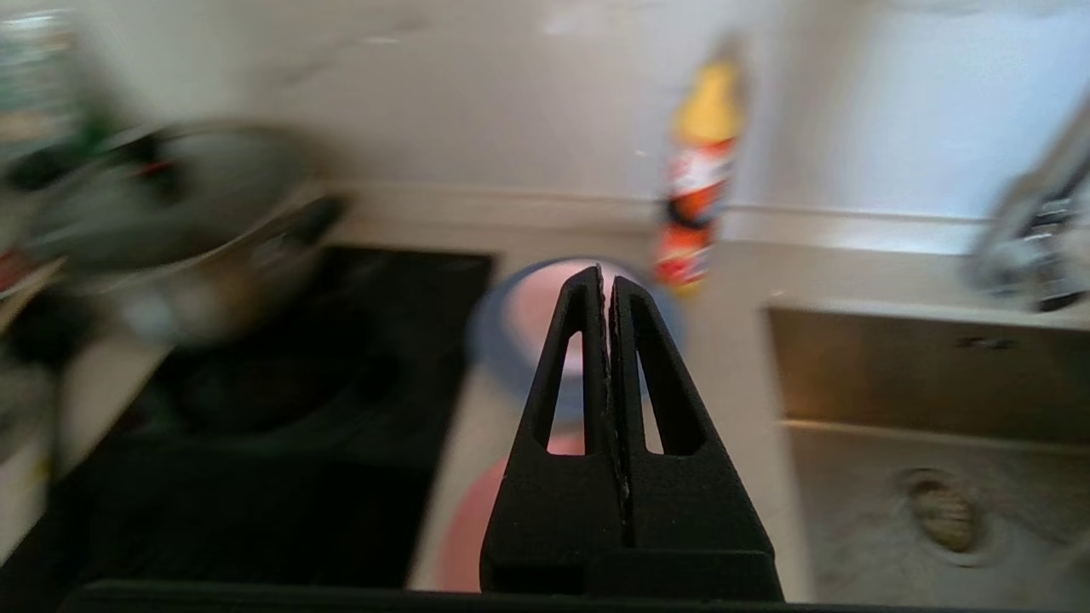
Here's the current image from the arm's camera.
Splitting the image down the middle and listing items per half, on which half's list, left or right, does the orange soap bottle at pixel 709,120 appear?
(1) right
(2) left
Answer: (1) right
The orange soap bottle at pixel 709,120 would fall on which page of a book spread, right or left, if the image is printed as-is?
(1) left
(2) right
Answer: (2) right
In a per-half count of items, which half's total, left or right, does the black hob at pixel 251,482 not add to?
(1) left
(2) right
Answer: (2) right
